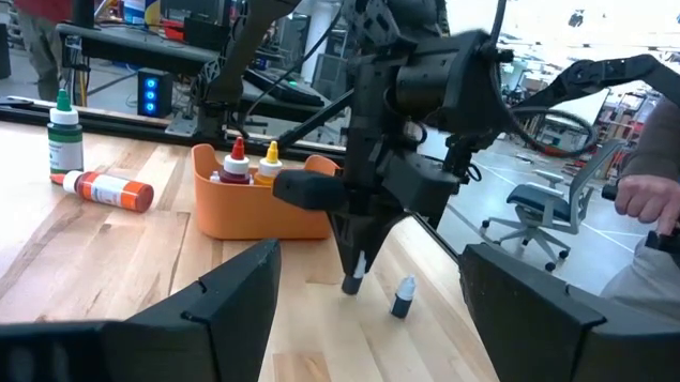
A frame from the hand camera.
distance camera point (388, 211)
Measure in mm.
I'd estimate 325mm.
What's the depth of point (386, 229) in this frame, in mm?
Maybe 335mm.
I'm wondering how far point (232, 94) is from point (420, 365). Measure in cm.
Just about 61.4cm.
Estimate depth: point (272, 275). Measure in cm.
It's roughly 9.2cm from the lens.
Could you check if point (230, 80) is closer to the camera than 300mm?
no
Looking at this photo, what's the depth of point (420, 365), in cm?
Somewhere near 32.3cm.
